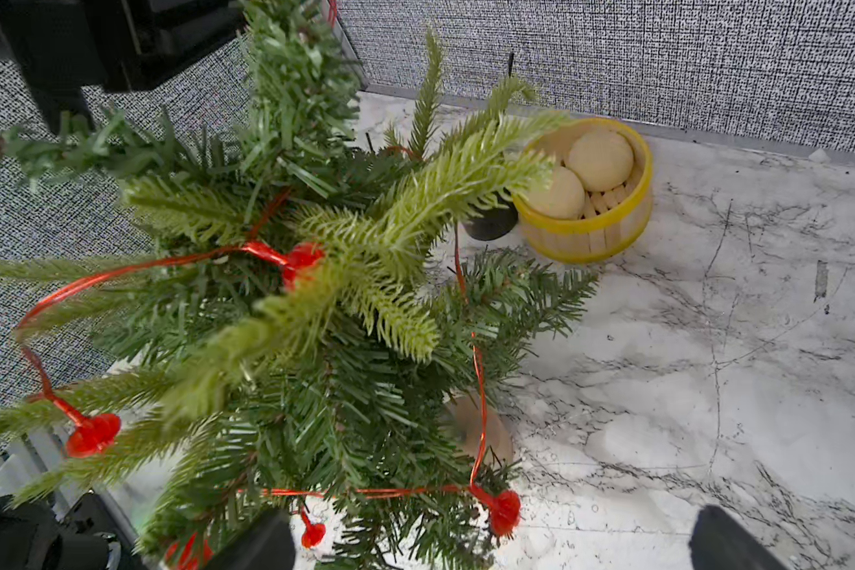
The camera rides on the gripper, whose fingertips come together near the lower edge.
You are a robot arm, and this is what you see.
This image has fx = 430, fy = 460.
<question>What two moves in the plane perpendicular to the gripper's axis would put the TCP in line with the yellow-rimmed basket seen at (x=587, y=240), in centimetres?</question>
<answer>It's 10.3 centimetres to the right and 8.3 centimetres down in the gripper's frame.</answer>
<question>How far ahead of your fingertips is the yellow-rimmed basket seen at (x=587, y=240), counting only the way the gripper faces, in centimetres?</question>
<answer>39.5 centimetres from the fingertips.</answer>
